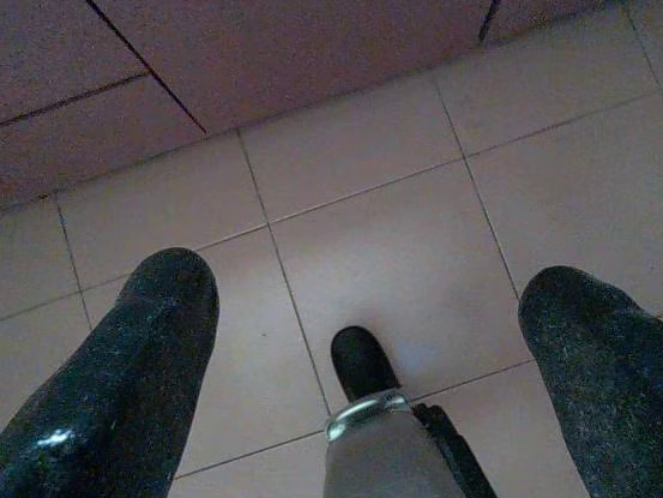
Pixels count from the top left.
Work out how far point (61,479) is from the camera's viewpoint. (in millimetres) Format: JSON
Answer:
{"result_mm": 53}
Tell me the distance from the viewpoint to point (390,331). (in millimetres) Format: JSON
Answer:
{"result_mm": 654}
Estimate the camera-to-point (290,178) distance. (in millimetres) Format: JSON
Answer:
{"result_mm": 683}
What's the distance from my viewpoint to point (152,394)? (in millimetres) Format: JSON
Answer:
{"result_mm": 68}
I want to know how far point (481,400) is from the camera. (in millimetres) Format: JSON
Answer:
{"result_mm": 630}
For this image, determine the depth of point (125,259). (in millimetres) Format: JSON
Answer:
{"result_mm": 694}
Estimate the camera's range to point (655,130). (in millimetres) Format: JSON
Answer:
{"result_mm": 653}
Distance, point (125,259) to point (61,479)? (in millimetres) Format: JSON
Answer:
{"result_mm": 693}
